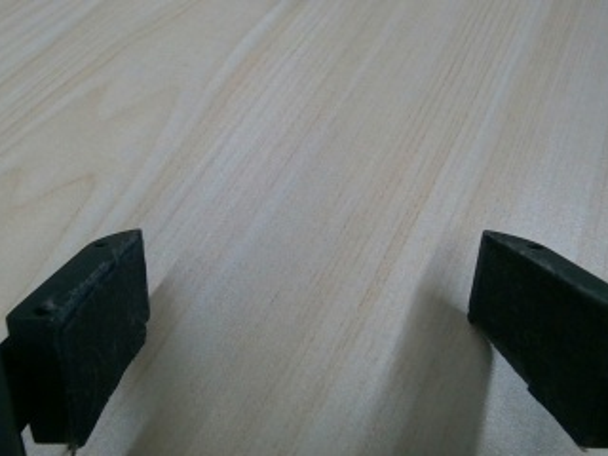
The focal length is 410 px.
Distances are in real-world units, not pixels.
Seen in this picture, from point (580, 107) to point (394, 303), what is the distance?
0.100 m

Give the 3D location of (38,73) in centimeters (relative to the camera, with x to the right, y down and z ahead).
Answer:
(-9.3, -5.4, 13.7)

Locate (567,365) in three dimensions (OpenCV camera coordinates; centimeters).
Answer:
(4.2, 2.2, 7.0)

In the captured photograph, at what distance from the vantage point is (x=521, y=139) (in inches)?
5.42

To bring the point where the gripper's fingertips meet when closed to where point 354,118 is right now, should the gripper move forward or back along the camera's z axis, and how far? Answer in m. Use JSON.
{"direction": "forward", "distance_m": 0.023}

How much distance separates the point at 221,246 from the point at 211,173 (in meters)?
0.024

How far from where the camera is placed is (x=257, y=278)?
109 mm

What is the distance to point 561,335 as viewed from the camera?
0.230ft

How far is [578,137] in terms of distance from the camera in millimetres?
140

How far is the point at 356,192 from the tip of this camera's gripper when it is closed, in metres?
0.025

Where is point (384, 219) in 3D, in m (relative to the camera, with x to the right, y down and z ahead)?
(0.023, -0.002, 0.121)

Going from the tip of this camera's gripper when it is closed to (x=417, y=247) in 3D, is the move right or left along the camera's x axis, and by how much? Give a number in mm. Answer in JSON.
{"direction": "right", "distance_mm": 30}

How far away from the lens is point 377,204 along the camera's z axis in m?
0.123

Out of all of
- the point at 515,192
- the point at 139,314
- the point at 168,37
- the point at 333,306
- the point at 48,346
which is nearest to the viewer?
the point at 48,346

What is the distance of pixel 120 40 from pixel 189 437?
13.6 centimetres

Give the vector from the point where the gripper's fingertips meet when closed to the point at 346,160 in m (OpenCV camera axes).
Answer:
(0.012, -0.028, 0.015)

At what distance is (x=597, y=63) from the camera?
157 millimetres

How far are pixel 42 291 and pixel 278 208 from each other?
0.228 ft

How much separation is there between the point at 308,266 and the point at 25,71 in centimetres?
12.2

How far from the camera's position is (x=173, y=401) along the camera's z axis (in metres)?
0.094

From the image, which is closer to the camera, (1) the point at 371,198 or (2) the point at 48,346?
(2) the point at 48,346

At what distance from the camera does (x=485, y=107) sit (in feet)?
0.471

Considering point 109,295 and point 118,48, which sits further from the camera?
point 118,48

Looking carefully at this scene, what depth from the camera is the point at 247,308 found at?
0.346 feet

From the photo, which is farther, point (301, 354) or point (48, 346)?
point (301, 354)

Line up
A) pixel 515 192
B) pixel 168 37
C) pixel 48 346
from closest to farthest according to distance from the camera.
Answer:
pixel 48 346
pixel 515 192
pixel 168 37
